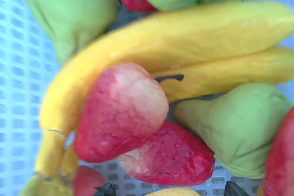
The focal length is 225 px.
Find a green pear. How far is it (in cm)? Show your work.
Location: (237, 127)
Endpoints: (212, 149), (274, 86)
Size in pixels = sqrt((274 - 212)^2 + (149 - 86)^2) = 88 px
True size: about 5.5 cm
Distance from the camera = focal length * true size / size in pixels = 225 * 5.5 / 88 = 14.1 cm
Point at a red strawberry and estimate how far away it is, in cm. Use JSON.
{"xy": [119, 110], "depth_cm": 12.4}
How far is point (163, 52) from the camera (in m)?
0.147
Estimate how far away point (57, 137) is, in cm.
14.8
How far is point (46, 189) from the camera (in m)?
0.138
